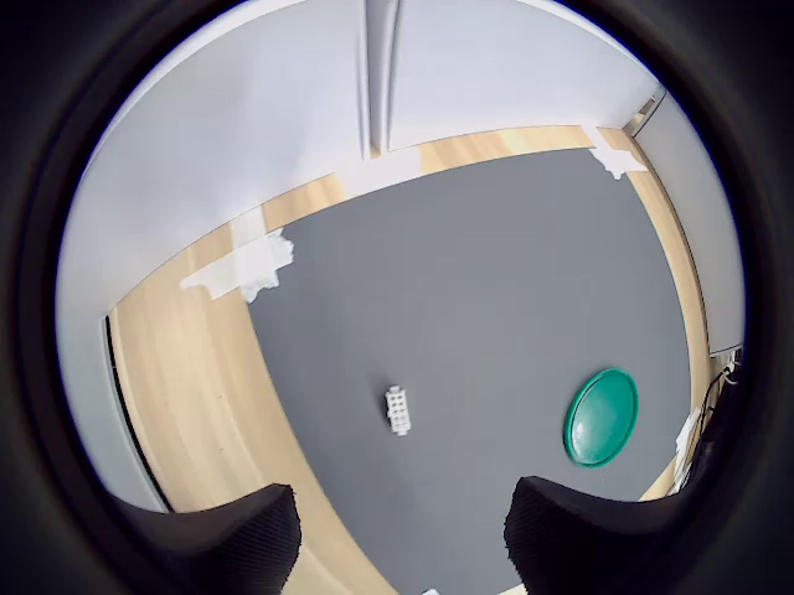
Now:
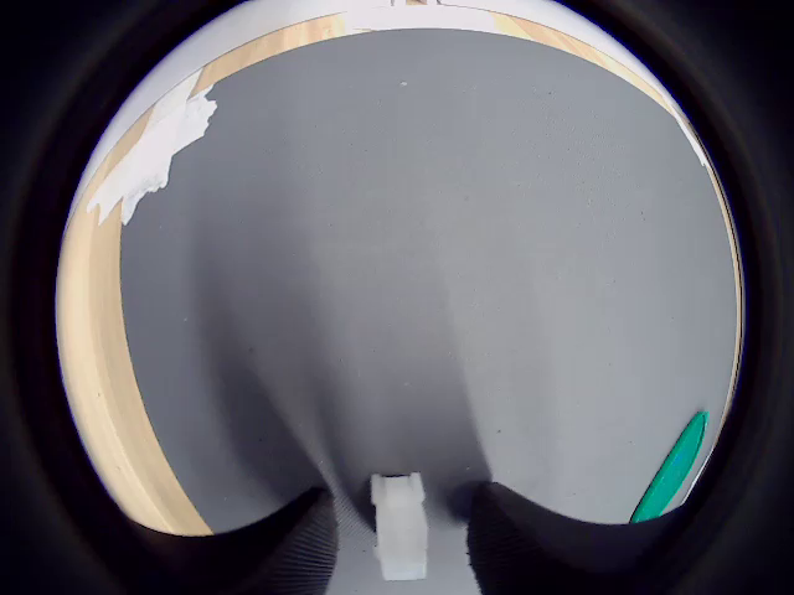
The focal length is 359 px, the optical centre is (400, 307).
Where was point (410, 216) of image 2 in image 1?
[389, 296]
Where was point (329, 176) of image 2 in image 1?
[358, 284]
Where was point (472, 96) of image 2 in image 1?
[409, 236]
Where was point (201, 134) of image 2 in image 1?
[290, 261]
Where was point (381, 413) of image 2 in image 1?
[388, 366]
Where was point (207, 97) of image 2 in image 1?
[283, 236]
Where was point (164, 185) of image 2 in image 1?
[276, 285]
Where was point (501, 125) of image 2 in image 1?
[422, 249]
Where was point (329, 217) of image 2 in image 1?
[361, 300]
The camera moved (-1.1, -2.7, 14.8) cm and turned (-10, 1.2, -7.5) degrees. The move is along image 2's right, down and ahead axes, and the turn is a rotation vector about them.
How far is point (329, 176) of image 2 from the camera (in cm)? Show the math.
In image 1: (358, 284)
Lens distortion: too large to triangulate
Estimated depth ≈ 7.7 cm
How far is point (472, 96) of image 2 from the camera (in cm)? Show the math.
In image 1: (409, 236)
Lens distortion: too large to triangulate
Estimated depth ≈ 7.9 cm
